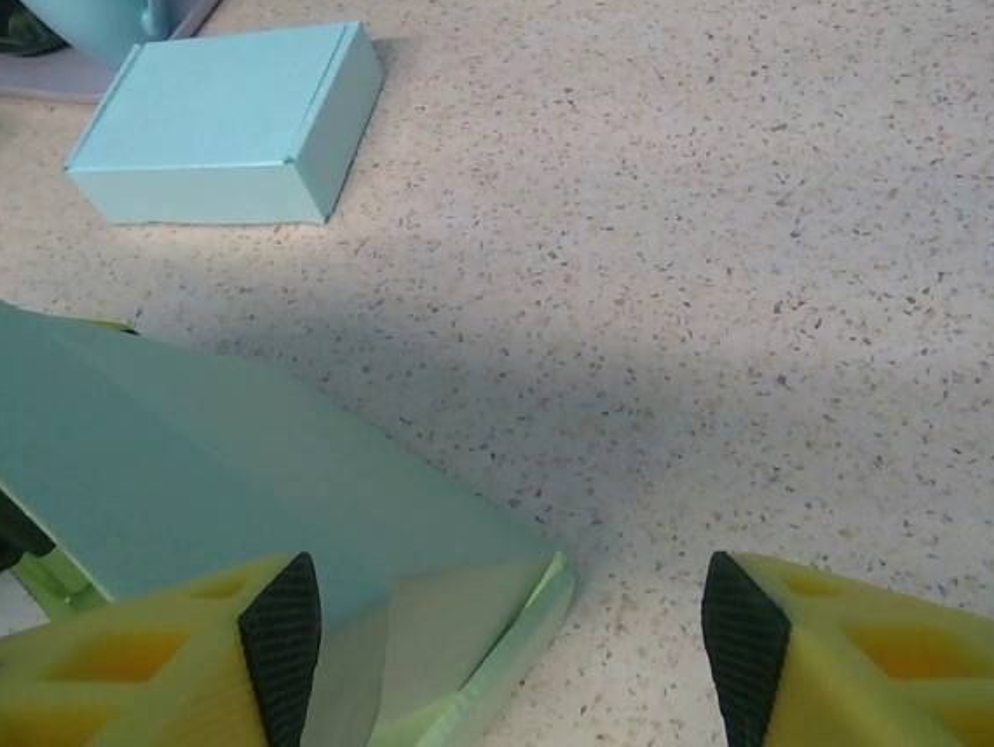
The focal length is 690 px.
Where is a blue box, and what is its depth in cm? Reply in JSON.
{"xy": [231, 128], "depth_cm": 34.7}
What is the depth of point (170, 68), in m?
0.389
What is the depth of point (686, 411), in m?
0.259
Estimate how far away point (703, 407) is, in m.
0.258
